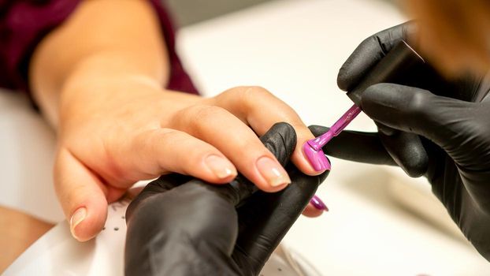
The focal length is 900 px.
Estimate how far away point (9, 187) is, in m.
0.47
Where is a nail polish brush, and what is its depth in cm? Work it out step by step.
Pixel: (373, 77)
Edge pixels: (308, 159), (409, 46)
Size in pixels = √((409 - 308)² + (159 - 46)²) = 152 px
Actual size ≈ 6.2 cm
Depth = focal length · actual size / size in pixels = 900 · 6.2 / 152 = 36.7 cm
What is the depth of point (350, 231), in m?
0.43
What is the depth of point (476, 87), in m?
0.37
